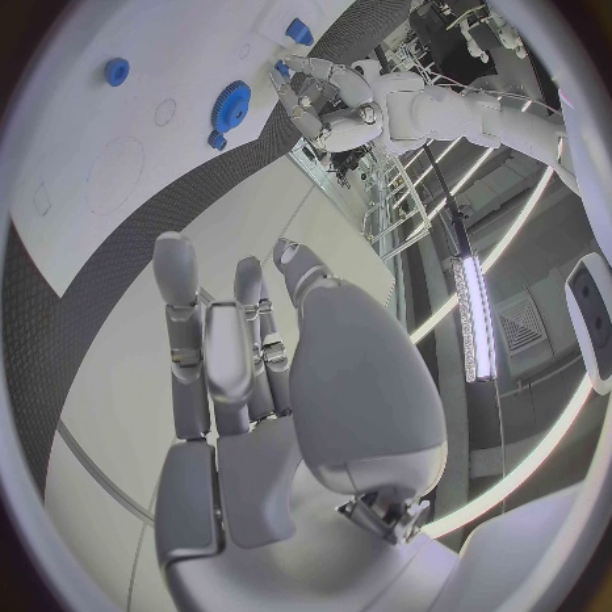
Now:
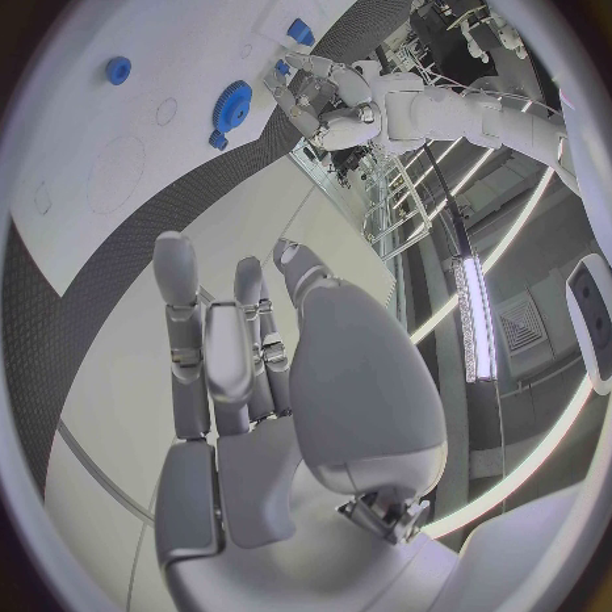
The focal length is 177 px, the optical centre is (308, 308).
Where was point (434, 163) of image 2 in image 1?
[433, 163]
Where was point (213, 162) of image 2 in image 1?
[212, 162]
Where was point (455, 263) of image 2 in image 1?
[454, 263]
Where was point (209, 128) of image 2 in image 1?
[208, 128]
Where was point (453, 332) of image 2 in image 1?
[453, 332]
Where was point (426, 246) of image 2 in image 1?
[425, 245]
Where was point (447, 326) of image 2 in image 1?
[446, 326]
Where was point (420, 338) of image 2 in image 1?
[420, 337]
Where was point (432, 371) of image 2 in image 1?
[432, 370]
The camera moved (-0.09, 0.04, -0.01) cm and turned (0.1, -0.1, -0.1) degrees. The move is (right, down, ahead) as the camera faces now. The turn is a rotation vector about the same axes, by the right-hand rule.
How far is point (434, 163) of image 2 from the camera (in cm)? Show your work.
In image 1: (433, 163)
Lens distortion: too large to triangulate
Depth by eye ~ 46.5 cm
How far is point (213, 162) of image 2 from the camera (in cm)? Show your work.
In image 1: (212, 162)
Lens distortion: too large to triangulate
Depth by eye ~ 22.6 cm
